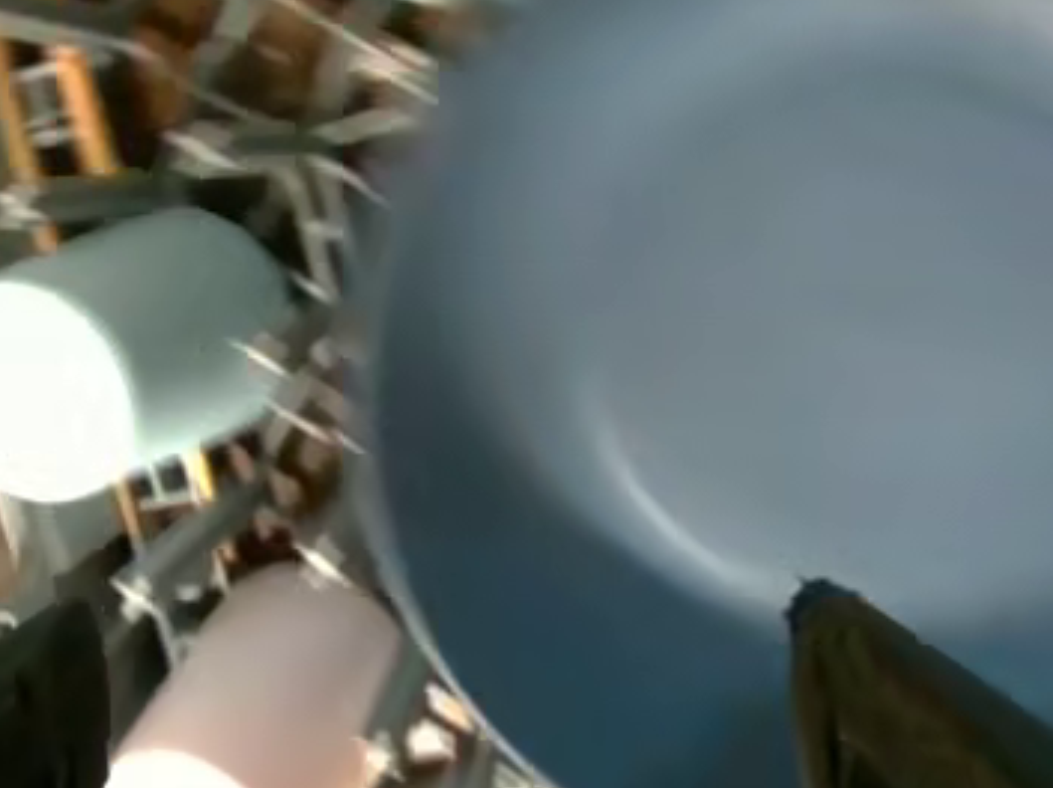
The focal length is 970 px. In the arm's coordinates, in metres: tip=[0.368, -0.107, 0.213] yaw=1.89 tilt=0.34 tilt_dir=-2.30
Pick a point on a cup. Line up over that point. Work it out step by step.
Cup: pixel (90, 377)
Where the gripper would land: (552, 343)
Error right in the picture ~ -0.102 m
Error up in the picture ~ 0.002 m
Picture right, in the arm's axes = (cos(yaw), sin(yaw)) = (cos(1.89), sin(1.89)) = (-0.314, 0.949)
Picture up, in the arm's axes = (-sin(yaw), cos(yaw)) = (-0.949, -0.314)
Move = error right * picture right + error up * picture up = -0.102 * (-0.314, 0.949) + 0.002 * (-0.949, -0.314) = (0.030, -0.097) m
Target = tip + move = (0.368, -0.107) + (0.030, -0.097) = (0.398, -0.204) m
Length of the move = sqrt(0.030**2 + (-0.097)**2) = 0.102 m
Lined up before moving (within 0.02 m)? 0.102 >= 0.02, so no
